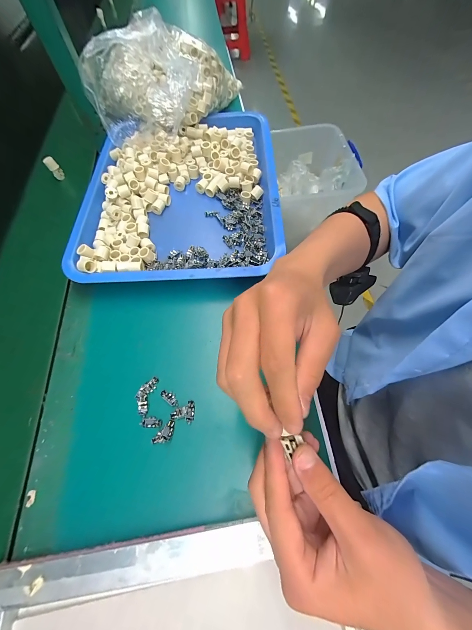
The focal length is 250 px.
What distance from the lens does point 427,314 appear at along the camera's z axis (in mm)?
265

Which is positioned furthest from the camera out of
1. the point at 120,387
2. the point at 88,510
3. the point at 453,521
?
the point at 120,387

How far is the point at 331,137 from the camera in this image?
1203 millimetres

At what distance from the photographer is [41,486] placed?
289mm

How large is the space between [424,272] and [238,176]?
356mm

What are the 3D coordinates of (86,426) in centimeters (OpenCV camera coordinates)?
(-18.9, 14.1, 31.9)

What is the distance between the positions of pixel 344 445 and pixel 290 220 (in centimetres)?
95.3

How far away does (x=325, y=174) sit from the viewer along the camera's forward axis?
1080 mm

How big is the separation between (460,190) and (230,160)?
0.40 meters

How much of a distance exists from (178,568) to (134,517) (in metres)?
0.07

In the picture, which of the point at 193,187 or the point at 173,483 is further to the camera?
the point at 193,187

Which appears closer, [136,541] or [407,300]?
[136,541]

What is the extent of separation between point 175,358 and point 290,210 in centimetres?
91.8

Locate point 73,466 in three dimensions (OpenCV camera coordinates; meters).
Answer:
(-0.191, 0.178, 0.297)

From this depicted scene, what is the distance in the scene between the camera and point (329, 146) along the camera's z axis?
1236mm

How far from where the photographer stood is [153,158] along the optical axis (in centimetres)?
50.3

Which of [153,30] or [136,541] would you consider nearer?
[136,541]

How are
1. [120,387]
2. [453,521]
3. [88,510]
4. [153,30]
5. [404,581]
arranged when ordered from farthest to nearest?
[153,30] > [120,387] > [88,510] > [453,521] > [404,581]

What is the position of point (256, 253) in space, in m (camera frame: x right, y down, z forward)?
(0.033, -0.100, 0.412)

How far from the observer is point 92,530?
268 mm

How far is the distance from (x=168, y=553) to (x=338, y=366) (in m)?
0.37

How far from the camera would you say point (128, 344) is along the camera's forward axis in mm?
374

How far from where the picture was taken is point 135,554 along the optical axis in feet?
0.79
